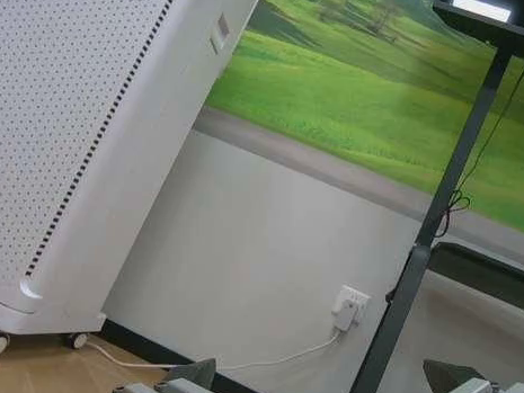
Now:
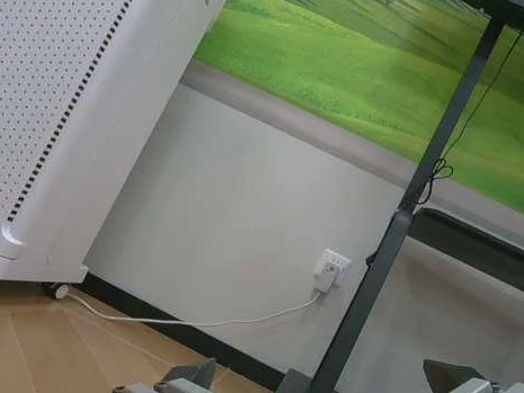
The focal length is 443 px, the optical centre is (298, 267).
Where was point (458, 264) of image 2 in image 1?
[480, 295]
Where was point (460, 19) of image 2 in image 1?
[466, 52]
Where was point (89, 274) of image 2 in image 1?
[108, 321]
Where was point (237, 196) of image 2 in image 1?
[252, 236]
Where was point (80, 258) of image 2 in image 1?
[98, 306]
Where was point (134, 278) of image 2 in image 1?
[152, 323]
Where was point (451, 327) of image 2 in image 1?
[478, 361]
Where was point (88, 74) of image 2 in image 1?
[103, 128]
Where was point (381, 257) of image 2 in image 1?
[401, 292]
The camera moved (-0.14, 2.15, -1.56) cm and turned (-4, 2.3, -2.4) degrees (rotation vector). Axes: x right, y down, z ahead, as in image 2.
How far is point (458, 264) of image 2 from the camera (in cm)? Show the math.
Match in image 1: (480, 295)
Lens distortion: small
Without the rotation = (480, 295) rotated by (4, -2.3, 2.4) degrees = (458, 271)
Disparity in y = 271 − 264 = 7 px, too small to triangulate
Depth by eye ≈ 125.5 cm
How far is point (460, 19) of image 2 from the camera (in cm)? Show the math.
Match in image 1: (466, 52)
Lens distortion: small
Without the rotation = (466, 52) rotated by (4, -2.3, 2.4) degrees = (461, 23)
Disparity in y = 23 − 19 = 4 px, too small to triangulate
Depth by eye ≈ 129.4 cm
